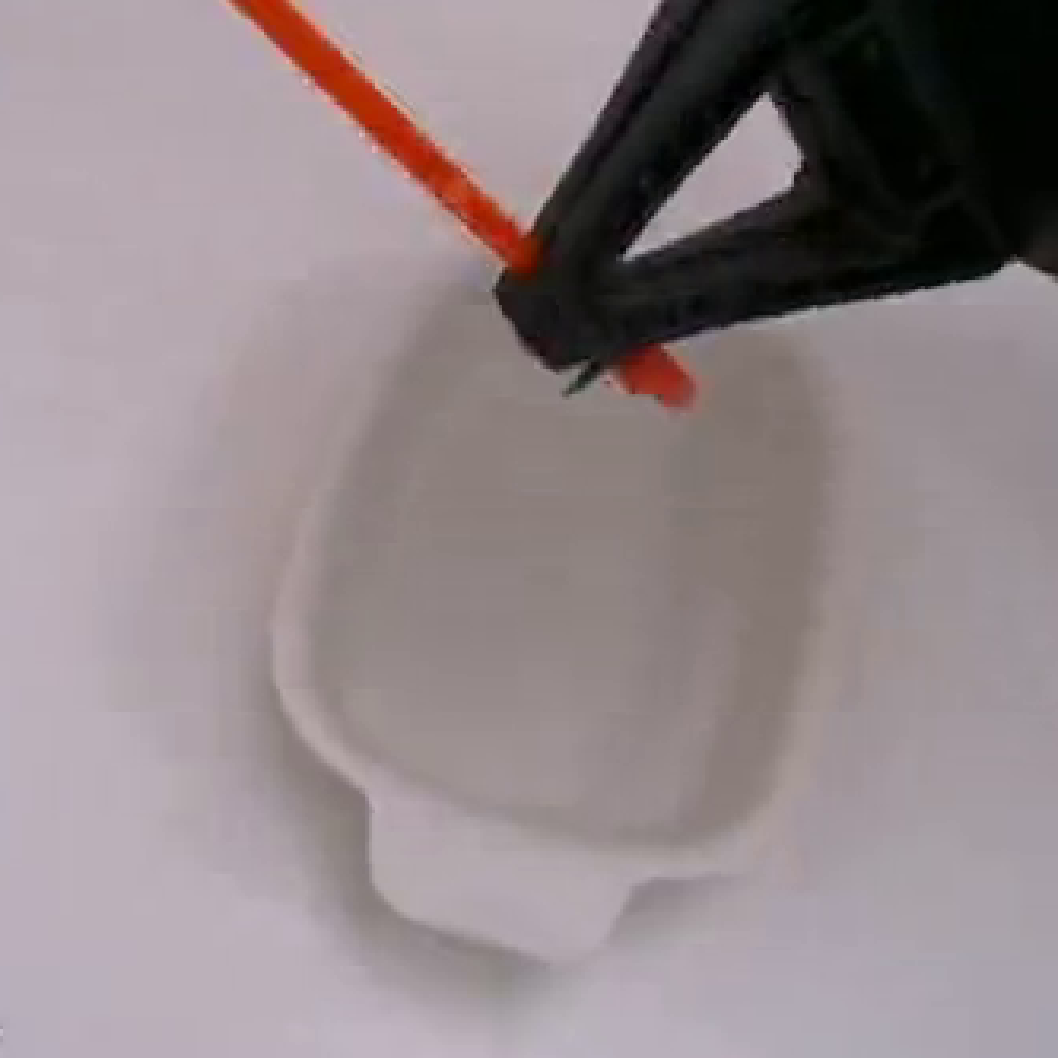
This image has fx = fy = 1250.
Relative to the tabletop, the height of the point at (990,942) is 0 centimetres.
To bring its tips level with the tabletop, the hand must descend 23 centimetres.
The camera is 32 centimetres above the tabletop.
